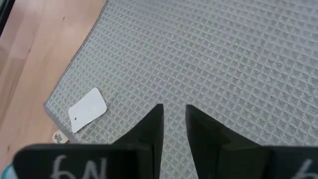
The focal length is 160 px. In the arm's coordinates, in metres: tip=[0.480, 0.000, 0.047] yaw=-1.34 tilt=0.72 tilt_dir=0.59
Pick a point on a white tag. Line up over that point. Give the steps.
White tag: at (89, 109)
Spot straight below the gripper: (183, 123)
Error right in the picture ≈ -0.107 m
Error up in the picture ≈ 0.019 m
Picture right, in the arm's axes = (cos(yaw), sin(yaw)) = (cos(-1.34), sin(-1.34)) = (0.229, -0.973)
Picture up, in the arm's axes = (-sin(yaw), cos(yaw)) = (0.973, 0.229)
Move = error right × picture right + error up × picture up = -0.107 × (0.229, -0.973) + 0.019 × (0.973, 0.229) = (-0.006, 0.108) m
Goal = tip + move = (0.480, 0.000) + (-0.006, 0.108) = (0.474, 0.108) m
Distance to move = √((-0.006)² + 0.108²) = 0.108 m
Already lined up (within 0.02 m)? 0.108 ≥ 0.02, so no
